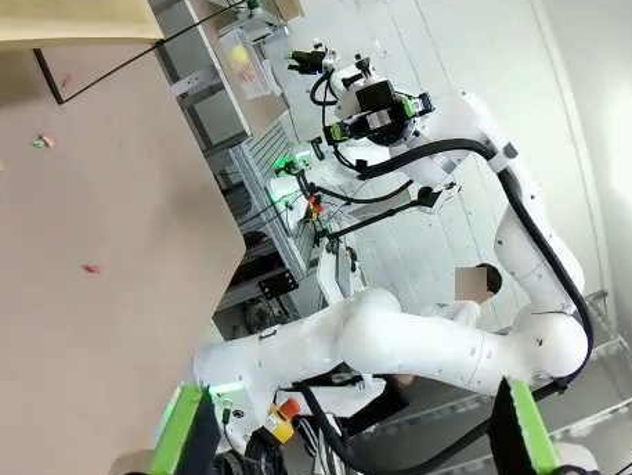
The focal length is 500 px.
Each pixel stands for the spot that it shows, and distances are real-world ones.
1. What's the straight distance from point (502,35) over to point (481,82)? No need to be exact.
Close to 37 cm.
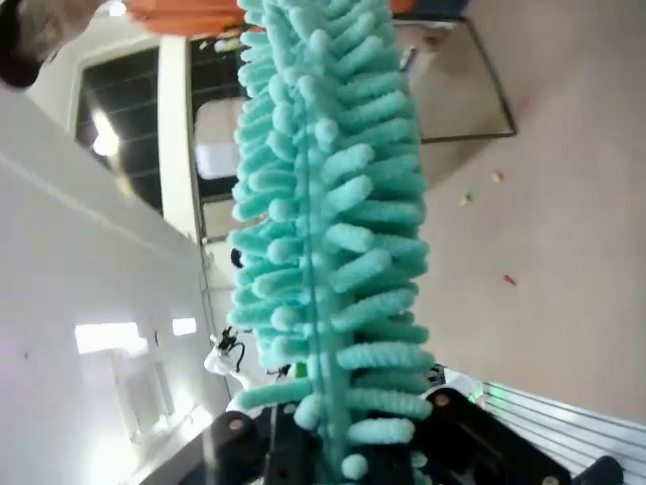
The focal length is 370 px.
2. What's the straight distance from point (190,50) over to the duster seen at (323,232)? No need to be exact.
Close to 715 cm.
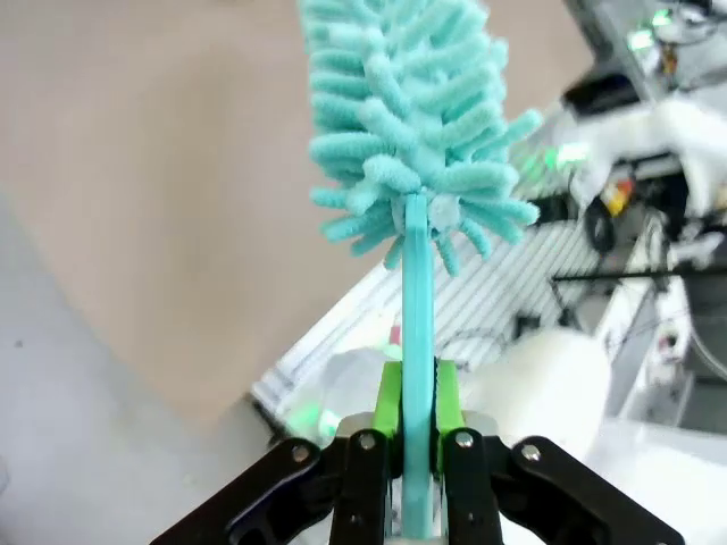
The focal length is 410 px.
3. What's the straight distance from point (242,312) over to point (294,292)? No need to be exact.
Close to 6 cm.
